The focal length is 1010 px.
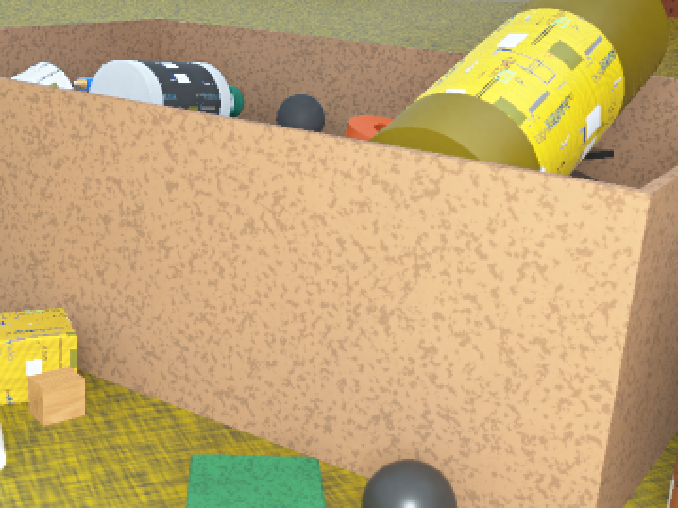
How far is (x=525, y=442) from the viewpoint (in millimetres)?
463

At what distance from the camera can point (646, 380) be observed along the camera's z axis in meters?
0.485

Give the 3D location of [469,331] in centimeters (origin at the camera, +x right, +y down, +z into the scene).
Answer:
(5.9, 3.5, 46.5)

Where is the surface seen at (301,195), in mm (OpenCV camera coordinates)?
(-19, -29, 496)

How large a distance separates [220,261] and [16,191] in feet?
0.515

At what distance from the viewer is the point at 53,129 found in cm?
57.6

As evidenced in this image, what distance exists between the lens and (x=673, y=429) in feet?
1.902

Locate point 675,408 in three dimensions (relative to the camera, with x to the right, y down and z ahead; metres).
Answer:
(0.186, 0.086, 0.570)

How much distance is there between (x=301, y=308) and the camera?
1.680 feet

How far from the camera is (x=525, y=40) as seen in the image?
557mm

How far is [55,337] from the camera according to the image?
1.835 ft

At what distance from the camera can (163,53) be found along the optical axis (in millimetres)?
1026

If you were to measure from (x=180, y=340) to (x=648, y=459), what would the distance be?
259 millimetres

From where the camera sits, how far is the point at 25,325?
571 millimetres
